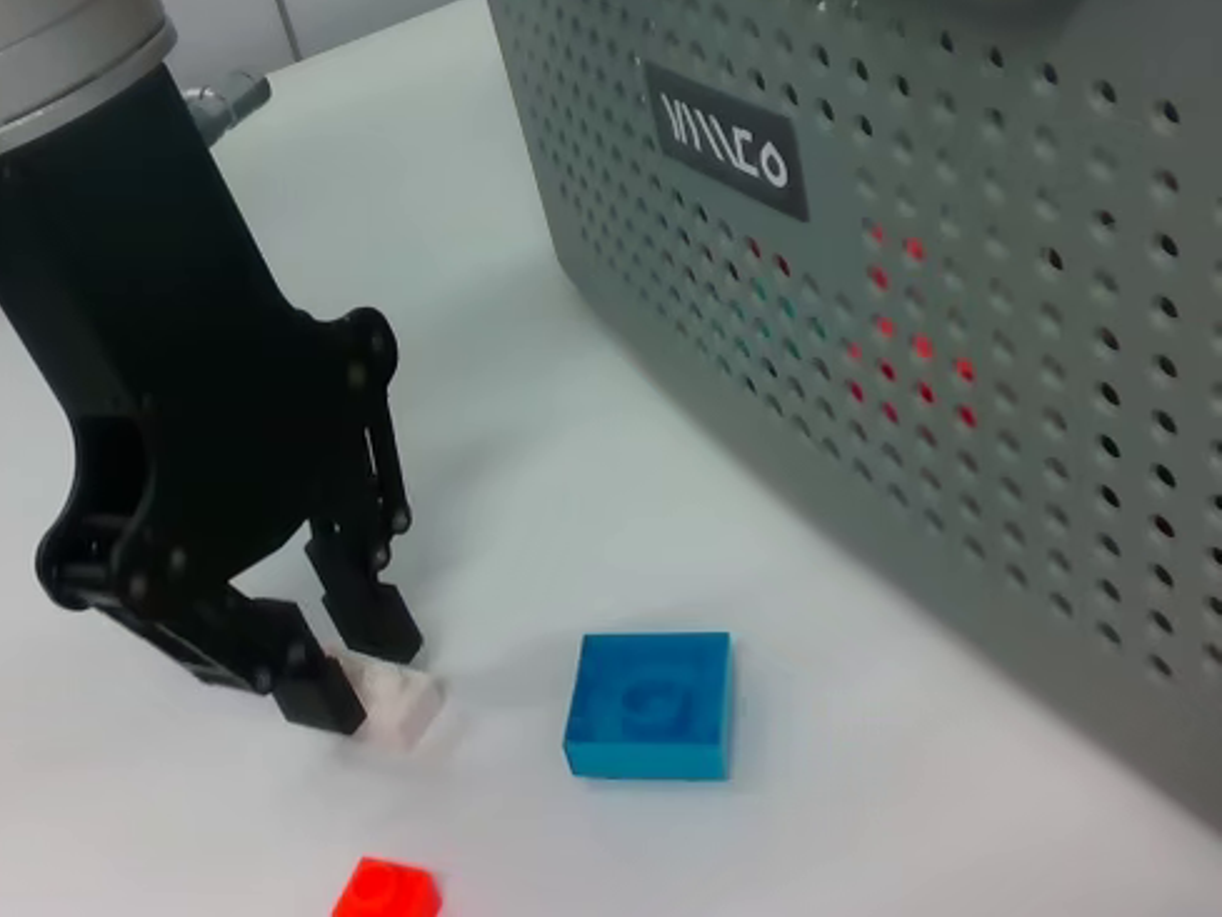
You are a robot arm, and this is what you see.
Looking at the picture, what's the actual width of the blue block?
I'd put it at 3 cm.

